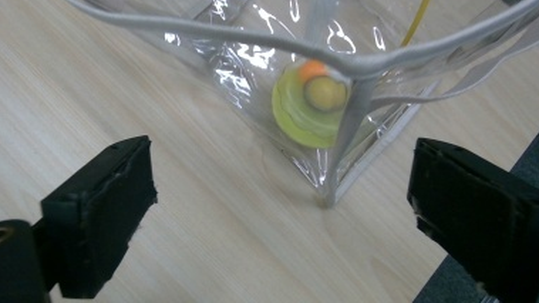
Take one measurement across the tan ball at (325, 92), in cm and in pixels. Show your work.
True size ≈ 3.8 cm
Opposite edges: (325, 76), (325, 111)
Size in the image = 111 - 76 = 35 px
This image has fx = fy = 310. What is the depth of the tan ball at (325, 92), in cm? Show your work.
Distance = focal length * true size / size in the image = 310 * 3.8 / 35 = 33.7 cm
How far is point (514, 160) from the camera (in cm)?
34.1
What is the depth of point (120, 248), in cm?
7.5
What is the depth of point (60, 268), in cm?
6.4
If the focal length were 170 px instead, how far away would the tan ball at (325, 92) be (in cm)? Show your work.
Distance = focal length * true size / size in the image = 170 * 3.8 / 35 = 18.5 cm
